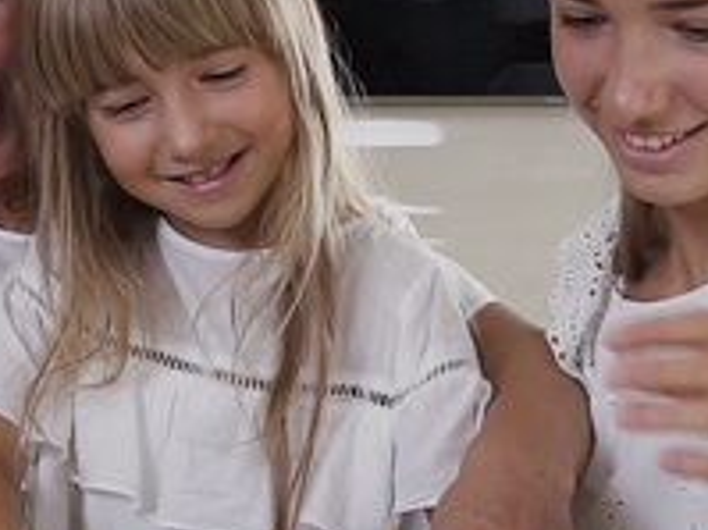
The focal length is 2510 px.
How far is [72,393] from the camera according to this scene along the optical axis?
177cm

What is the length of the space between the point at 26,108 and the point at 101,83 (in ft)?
0.45

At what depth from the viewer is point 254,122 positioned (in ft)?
5.50

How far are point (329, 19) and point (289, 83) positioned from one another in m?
2.41

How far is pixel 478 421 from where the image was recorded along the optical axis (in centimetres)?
173

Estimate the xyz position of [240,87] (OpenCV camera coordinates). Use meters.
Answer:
(-0.08, -0.12, 1.68)

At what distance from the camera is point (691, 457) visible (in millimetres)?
1263

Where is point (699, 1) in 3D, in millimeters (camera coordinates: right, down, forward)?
(209, -160, 1535)

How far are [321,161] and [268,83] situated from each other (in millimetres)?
90

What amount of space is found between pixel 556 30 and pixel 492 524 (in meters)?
0.32

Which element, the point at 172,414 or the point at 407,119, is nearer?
the point at 172,414

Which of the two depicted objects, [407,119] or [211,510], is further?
[407,119]

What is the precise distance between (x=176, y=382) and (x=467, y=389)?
21 cm

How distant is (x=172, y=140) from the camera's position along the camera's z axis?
5.44 feet

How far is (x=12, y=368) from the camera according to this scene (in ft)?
5.87

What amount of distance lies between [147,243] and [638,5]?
45 cm

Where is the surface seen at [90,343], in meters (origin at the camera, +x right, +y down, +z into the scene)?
(-0.19, 0.06, 1.76)

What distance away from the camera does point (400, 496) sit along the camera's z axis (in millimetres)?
1739

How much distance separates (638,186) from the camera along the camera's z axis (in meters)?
1.59

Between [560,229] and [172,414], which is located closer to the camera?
[172,414]

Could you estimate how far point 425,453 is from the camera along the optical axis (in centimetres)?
173
